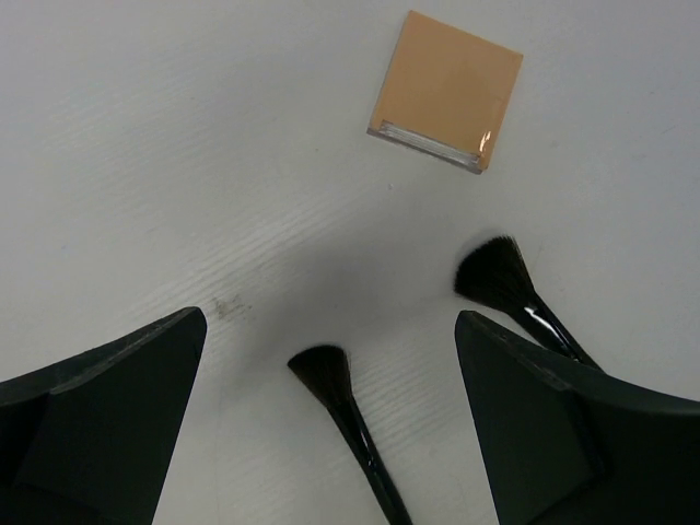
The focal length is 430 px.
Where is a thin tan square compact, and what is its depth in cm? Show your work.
Pixel: (451, 79)
Endpoints: (425, 151), (468, 34)
Size in pixels = √((468 − 425)² + (151 − 34)²) = 125 px
Physical size ≈ 6.4 cm
Depth = focal length × physical size ÷ size in pixels = 430 × 6.4 ÷ 125 = 22.0 cm
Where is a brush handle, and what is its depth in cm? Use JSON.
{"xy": [346, 415], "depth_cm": 21.8}
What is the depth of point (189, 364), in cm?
13.8
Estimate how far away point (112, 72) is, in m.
0.21
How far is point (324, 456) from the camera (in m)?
0.22
